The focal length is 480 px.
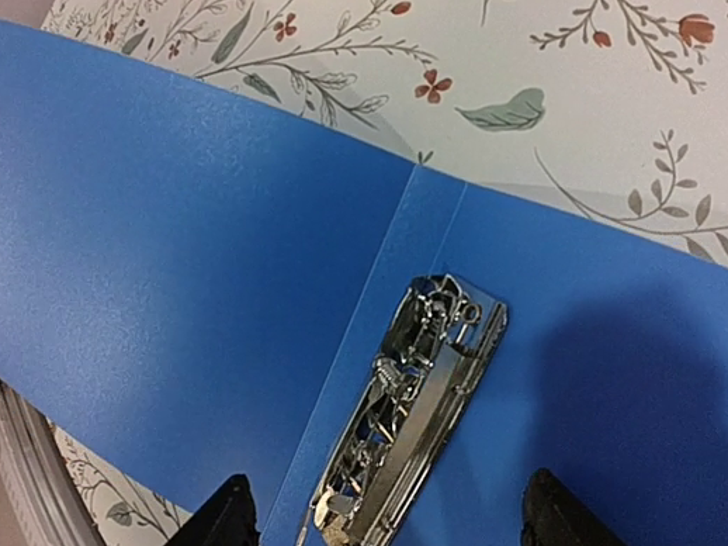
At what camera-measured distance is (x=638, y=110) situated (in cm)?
11.5

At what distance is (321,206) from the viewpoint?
144 millimetres

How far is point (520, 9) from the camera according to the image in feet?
0.443

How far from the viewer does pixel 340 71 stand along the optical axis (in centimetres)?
17.1

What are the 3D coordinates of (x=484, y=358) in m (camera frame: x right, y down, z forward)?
(0.031, 0.022, 0.122)

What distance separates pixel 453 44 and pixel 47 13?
521 millimetres

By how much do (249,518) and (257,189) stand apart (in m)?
0.093

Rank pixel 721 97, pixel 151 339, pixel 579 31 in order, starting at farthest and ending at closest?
1. pixel 151 339
2. pixel 579 31
3. pixel 721 97

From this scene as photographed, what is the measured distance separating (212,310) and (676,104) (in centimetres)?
15.1

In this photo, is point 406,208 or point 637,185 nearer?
point 637,185

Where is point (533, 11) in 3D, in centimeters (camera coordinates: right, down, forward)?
(5.4, -8.4, 13.3)

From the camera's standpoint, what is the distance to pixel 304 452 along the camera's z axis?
15.1cm

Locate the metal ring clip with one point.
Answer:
(409, 424)

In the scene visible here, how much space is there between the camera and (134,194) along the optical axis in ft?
0.466

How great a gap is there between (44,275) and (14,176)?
3.9 cm

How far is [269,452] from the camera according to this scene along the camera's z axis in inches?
5.98

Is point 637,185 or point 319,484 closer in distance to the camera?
point 637,185

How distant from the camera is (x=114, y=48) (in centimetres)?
28.0
